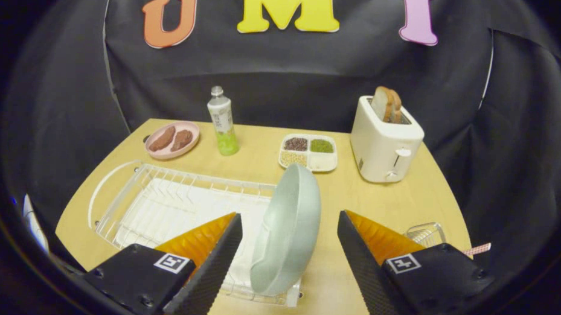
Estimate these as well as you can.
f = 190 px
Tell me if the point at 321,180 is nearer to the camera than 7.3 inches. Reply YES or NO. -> NO
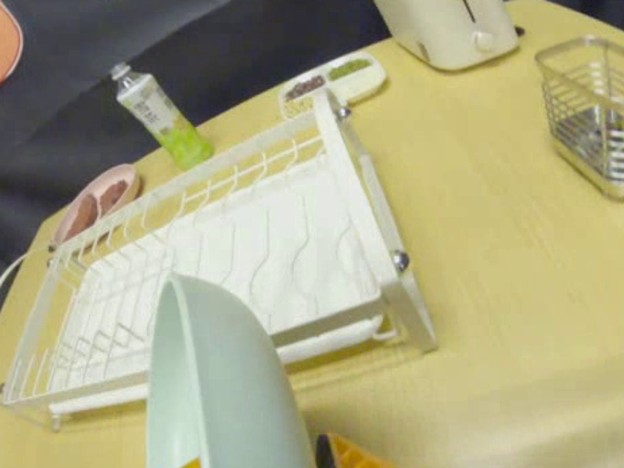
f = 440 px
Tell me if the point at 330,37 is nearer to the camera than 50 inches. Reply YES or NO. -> YES
